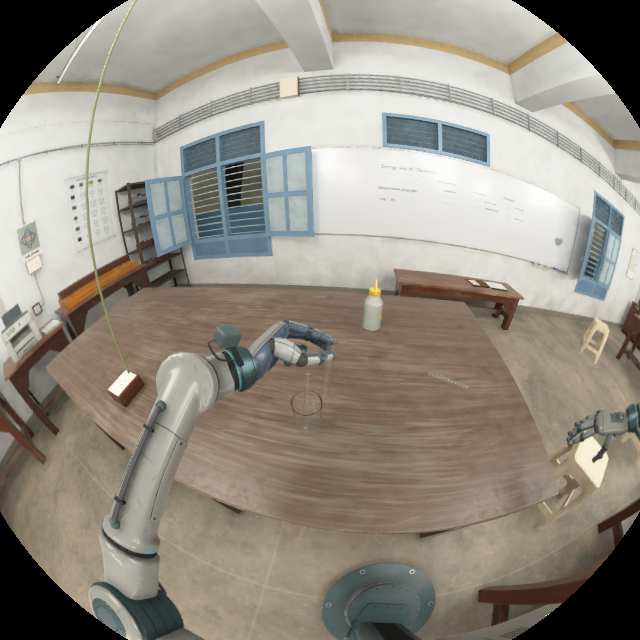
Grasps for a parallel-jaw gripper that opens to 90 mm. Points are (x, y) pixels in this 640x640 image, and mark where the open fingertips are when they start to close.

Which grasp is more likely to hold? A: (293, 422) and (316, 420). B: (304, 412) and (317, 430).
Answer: B

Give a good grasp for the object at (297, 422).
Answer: [[288, 417], [324, 421]]

